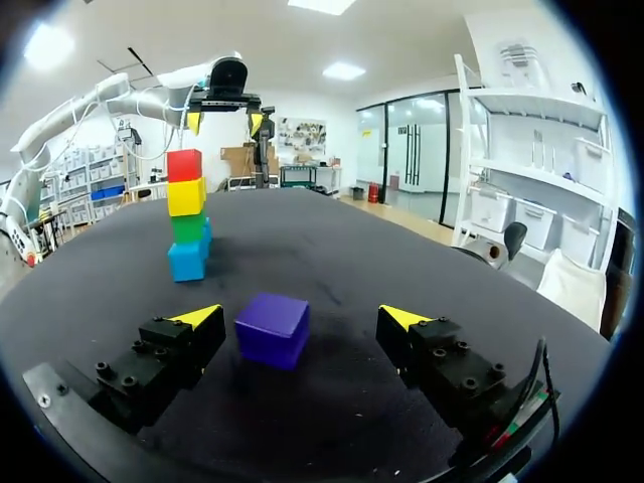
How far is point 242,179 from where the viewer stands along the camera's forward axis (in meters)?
3.68

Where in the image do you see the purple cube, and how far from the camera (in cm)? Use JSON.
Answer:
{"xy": [273, 328], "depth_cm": 9.1}

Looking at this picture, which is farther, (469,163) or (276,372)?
(469,163)

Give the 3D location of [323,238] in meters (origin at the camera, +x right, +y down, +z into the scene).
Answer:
(0.021, 0.007, 0.291)

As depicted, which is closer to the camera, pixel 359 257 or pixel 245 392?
pixel 245 392

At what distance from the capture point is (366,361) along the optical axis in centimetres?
10.2

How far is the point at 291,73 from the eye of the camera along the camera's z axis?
3540 mm

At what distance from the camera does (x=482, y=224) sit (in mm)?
987

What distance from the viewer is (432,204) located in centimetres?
330.9

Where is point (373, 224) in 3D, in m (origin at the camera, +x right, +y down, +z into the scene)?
(0.116, -0.016, 0.362)

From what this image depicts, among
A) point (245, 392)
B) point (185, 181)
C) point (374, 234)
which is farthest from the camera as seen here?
point (374, 234)

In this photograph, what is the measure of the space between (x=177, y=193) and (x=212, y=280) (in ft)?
0.28

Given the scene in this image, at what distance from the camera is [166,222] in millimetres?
349

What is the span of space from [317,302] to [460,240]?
152.0 centimetres

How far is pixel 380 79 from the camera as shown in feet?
10.74

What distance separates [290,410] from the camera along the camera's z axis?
73 mm

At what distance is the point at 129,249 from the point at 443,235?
3.25m

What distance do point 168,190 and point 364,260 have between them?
0.21 meters
